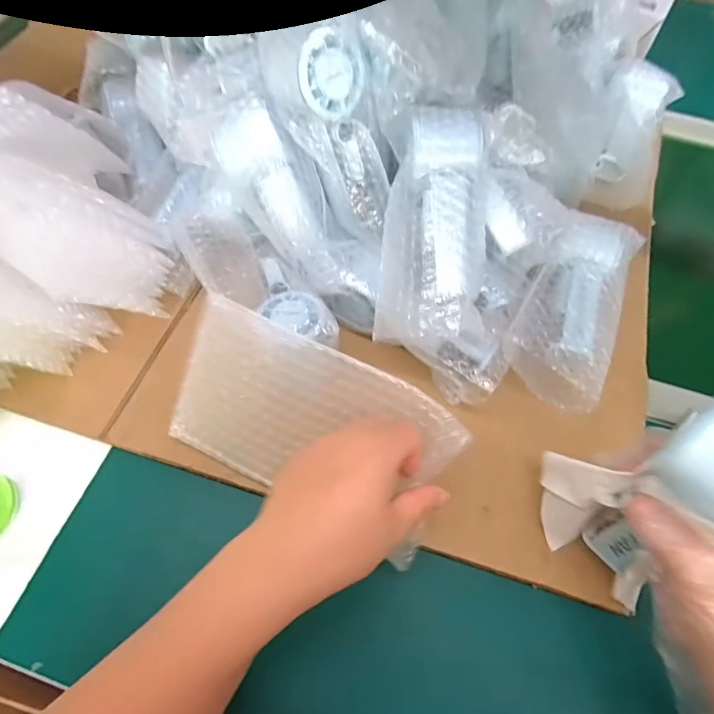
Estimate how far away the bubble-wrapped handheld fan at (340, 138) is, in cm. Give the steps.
Endpoints: (313, 29), (367, 242)
Real span ≈ 17.7 cm
Span in the image = √((367 - 313)² + (242 - 29)²) = 220 px
Focal length ≈ 470 px
Depth = focal length × real span / span in the image = 470 × 17.7 / 220 = 37.8 cm
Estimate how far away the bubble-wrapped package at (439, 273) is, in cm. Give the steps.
Endpoints: (421, 107), (449, 400)
Real span ≈ 23.3 cm
Span in the image = √((449 - 421)² + (400 - 107)²) = 294 px
Depth = focal length × real span / span in the image = 470 × 23.3 / 294 = 37.2 cm
